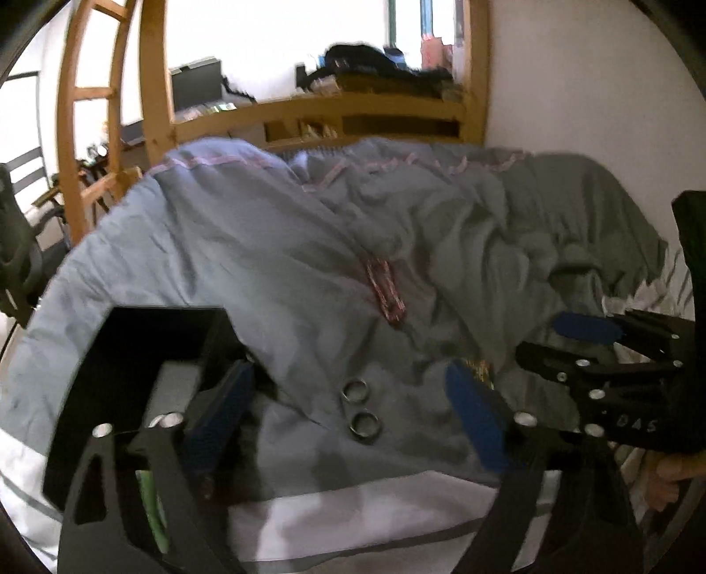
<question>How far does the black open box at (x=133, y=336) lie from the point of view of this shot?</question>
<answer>Approx. 17.4 cm</answer>
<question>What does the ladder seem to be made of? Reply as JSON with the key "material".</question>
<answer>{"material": "wood"}</answer>
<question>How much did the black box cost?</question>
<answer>Can't tell from the photo.</answer>
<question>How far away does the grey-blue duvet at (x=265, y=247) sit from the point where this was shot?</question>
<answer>Approx. 26.0 cm</answer>
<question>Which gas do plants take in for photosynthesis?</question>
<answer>Carbon dioxide.</answer>
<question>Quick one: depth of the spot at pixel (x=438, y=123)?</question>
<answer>Approx. 84.9 cm</answer>
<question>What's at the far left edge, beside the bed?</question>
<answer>A dark office chair.</answer>
